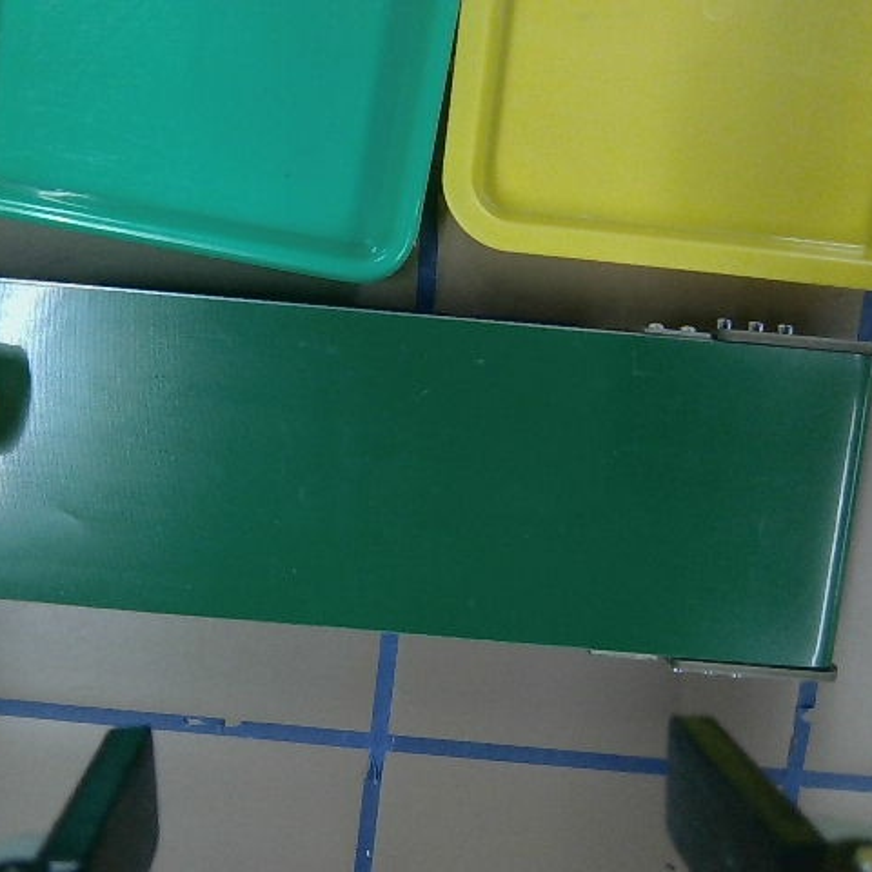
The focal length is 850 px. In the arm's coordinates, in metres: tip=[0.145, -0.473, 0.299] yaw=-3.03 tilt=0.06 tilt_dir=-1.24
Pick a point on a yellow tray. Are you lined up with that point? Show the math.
Yellow tray: at (736, 137)
Going straight down, the gripper lands at: (377, 532)
Offset right in the picture ≈ 0.189 m
Offset up in the picture ≈ 0.192 m
Picture right, in the arm's axes = (cos(yaw), sin(yaw)) = (cos(-3.03), sin(-3.03)) = (-0.994, -0.111)
Picture up, in the arm's axes = (-sin(yaw), cos(yaw)) = (0.111, -0.994)
Move = offset right * picture right + offset up * picture up = 0.189 * (-0.994, -0.111) + 0.192 * (0.111, -0.994) = (-0.167, -0.212) m
New position = tip + move = (0.145, -0.473) + (-0.167, -0.212) = (-0.022, -0.685) m
Length of the move = sqrt((-0.167)^2 + (-0.212)^2) = 0.270 m
Lined up (within 0.02 m)? 0.270 >= 0.02, so no
